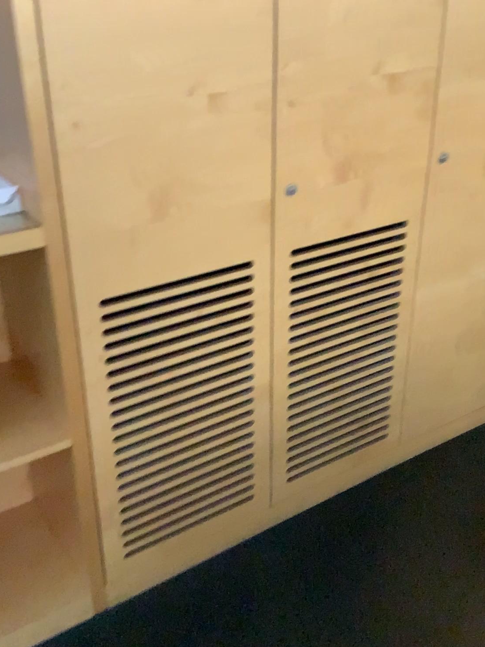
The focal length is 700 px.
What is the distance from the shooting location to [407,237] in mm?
2030

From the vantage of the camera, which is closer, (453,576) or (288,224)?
(288,224)

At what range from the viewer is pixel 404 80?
179 cm

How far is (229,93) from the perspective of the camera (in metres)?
1.52

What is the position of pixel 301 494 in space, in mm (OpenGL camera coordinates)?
(183, -527, -2205)

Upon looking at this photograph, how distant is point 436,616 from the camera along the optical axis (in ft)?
6.11

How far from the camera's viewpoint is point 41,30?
1269 mm

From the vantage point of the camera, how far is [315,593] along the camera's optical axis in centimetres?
193

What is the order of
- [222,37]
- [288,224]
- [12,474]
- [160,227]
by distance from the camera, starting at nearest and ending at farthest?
[222,37], [160,227], [288,224], [12,474]

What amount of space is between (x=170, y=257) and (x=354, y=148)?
0.57 metres

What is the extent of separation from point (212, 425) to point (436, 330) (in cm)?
84

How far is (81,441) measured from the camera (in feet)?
5.55

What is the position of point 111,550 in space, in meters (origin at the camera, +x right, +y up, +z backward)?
(-0.34, -0.59, -1.84)

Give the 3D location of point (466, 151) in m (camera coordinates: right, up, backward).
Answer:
(0.65, 0.50, -2.03)

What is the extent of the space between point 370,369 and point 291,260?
1.74 ft

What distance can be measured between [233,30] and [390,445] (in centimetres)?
146

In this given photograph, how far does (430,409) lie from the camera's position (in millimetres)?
2428

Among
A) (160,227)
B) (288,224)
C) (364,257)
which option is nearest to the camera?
(160,227)

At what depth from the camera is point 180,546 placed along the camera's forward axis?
1.99m

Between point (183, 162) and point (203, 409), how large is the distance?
2.17 ft

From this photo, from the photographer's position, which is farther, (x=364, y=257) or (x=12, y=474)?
(x=12, y=474)

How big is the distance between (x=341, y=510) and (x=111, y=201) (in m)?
1.26

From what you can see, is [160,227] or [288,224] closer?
[160,227]
